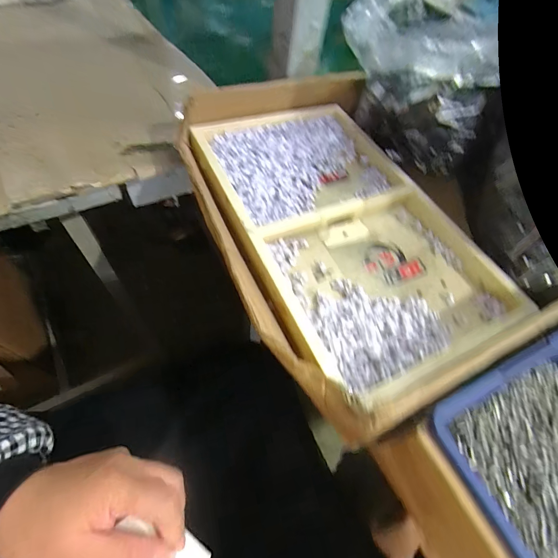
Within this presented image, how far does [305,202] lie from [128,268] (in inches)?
39.15

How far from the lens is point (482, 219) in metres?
0.296

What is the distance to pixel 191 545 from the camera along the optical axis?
225 millimetres

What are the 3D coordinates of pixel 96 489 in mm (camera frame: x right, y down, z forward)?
(-116, 133, 194)

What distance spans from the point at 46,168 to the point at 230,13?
104.9 cm

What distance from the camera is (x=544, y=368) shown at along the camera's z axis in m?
0.204

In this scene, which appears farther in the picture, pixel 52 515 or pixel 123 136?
pixel 123 136

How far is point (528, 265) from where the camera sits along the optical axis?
0.261 metres

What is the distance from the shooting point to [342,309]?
24.7cm

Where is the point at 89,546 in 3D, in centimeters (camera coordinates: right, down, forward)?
(-11.4, 16.1, 18.5)

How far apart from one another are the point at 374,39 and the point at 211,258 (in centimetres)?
93.9

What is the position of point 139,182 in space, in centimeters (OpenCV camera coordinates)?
(-16.3, -11.2, 35.7)

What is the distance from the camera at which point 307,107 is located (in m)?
0.385

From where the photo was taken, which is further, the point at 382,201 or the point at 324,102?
the point at 324,102

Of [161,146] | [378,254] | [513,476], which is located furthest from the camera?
[161,146]

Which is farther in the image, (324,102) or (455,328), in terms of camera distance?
(324,102)

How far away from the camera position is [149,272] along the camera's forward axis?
3.771 ft

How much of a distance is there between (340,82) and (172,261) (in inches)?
36.66

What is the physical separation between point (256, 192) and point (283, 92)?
0.470 feet

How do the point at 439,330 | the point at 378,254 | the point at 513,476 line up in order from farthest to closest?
the point at 378,254
the point at 439,330
the point at 513,476

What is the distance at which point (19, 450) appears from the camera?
0.708ft

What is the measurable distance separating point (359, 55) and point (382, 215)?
0.175 m

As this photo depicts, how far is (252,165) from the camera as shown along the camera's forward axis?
0.320 m
